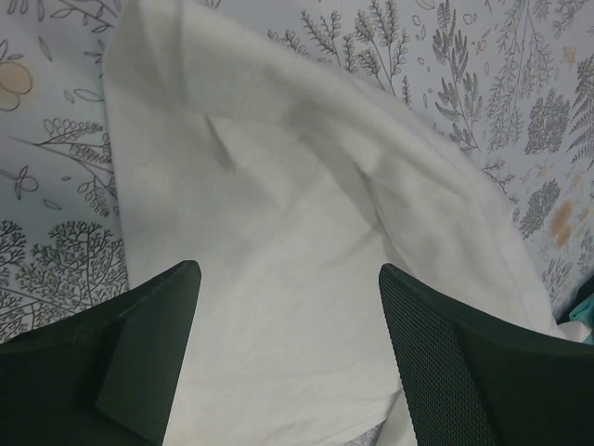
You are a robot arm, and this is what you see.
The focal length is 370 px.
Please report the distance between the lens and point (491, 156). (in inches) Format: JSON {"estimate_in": 10.9}
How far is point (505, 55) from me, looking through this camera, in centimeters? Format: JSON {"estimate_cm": 23.8}
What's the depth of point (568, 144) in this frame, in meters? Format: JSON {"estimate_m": 0.331}
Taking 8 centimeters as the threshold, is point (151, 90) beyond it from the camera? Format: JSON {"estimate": true}
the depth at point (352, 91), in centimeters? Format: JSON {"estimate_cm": 16.8}
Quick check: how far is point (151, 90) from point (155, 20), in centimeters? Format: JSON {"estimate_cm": 2.5}
